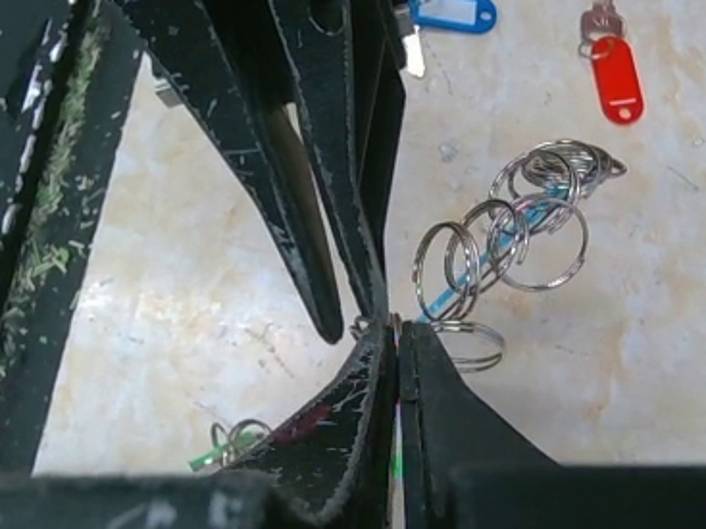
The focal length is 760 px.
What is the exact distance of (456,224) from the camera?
1.204ft

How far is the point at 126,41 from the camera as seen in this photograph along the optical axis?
1.360 feet

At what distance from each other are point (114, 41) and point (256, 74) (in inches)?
10.23

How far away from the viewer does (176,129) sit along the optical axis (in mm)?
388

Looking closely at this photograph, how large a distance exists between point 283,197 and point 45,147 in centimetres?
25.8

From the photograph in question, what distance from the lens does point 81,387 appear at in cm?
36.3

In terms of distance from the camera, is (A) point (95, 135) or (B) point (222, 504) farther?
(A) point (95, 135)

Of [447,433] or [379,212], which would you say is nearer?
[447,433]

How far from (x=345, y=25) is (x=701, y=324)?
0.265 meters

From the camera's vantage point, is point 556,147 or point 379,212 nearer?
point 379,212

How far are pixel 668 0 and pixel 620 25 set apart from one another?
3.2 centimetres

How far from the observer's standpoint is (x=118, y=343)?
14.41 inches

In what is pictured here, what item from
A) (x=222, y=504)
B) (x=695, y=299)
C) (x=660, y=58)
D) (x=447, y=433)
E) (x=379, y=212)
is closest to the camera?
(x=222, y=504)

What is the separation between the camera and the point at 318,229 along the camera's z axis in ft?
0.671

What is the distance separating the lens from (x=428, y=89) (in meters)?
0.385

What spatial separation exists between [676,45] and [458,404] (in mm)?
349

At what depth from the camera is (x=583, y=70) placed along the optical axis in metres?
0.383

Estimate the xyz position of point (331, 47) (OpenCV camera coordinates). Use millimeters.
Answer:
(-4, -48, 167)

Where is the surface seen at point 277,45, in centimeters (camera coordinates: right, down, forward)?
(-1.9, -5.7, 19.6)

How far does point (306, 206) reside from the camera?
199 mm

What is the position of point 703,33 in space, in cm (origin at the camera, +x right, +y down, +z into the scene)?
(18.8, -12.4, 38.3)

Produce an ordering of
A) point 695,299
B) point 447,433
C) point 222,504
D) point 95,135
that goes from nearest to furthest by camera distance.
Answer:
point 222,504
point 447,433
point 695,299
point 95,135
